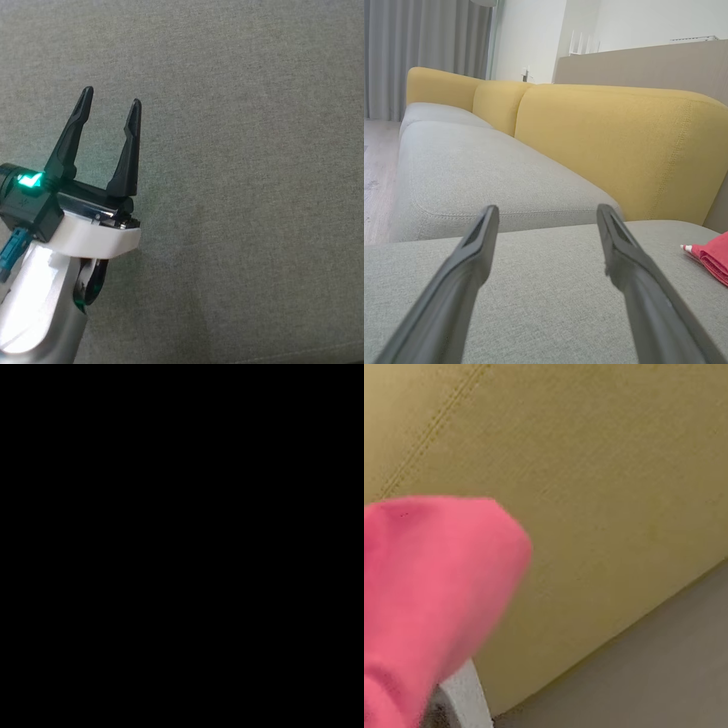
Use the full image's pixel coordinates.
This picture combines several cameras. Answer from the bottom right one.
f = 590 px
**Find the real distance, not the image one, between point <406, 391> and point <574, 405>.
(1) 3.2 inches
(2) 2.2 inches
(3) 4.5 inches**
(3) 4.5 inches

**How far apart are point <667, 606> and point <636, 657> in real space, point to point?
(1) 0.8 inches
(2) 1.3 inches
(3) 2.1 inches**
(3) 2.1 inches

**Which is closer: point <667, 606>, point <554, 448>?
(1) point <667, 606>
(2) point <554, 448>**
(2) point <554, 448>

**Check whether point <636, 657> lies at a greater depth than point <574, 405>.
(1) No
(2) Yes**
(2) Yes

